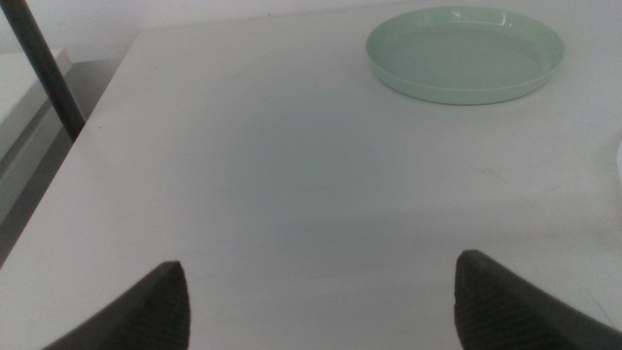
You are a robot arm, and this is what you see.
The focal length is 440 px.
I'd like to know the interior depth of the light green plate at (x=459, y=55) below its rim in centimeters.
1.5

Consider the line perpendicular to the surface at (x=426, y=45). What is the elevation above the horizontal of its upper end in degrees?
89

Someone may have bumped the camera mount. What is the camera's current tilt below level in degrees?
39

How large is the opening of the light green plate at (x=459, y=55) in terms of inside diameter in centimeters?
17.6

